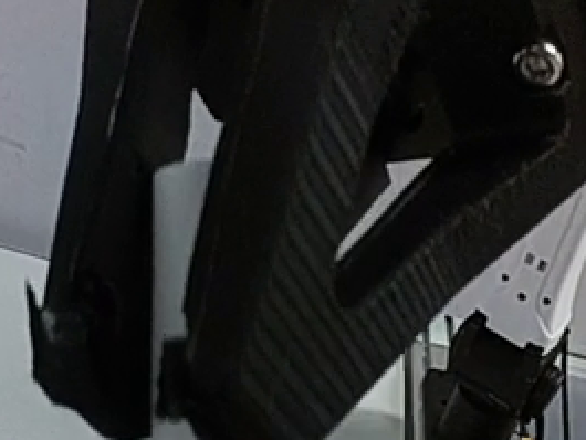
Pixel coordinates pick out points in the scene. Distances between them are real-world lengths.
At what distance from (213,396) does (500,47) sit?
0.206 feet

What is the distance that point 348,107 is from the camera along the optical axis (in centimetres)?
7.2

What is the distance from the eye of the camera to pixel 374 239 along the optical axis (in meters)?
0.086

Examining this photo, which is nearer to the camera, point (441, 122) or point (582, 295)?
point (441, 122)

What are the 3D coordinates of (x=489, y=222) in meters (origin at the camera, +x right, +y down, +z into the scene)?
(0.025, 0.000, 0.093)

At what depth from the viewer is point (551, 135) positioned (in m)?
0.102

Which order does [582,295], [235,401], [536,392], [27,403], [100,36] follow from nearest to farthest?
[235,401] → [100,36] → [536,392] → [27,403] → [582,295]

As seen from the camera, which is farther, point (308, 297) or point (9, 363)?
point (9, 363)

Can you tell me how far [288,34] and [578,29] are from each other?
5.3 cm

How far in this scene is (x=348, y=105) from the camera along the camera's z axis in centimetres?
7.2

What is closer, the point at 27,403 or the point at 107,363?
the point at 107,363

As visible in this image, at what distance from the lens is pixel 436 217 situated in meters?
0.088

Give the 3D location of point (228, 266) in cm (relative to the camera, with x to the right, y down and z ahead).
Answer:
(-0.6, 0.4, 6.5)

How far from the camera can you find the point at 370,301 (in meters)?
0.076

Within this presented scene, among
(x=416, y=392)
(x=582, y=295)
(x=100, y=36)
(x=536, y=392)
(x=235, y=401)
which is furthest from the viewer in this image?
(x=582, y=295)

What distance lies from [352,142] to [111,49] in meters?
0.034

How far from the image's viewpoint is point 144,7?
0.089 meters

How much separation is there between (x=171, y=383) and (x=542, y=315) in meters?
0.470

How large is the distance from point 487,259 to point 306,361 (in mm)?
35

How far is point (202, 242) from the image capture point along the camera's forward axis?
0.219 ft

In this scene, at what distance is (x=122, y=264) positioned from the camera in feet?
0.256

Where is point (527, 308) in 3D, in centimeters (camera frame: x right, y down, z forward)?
(16.3, 6.0, 50.3)
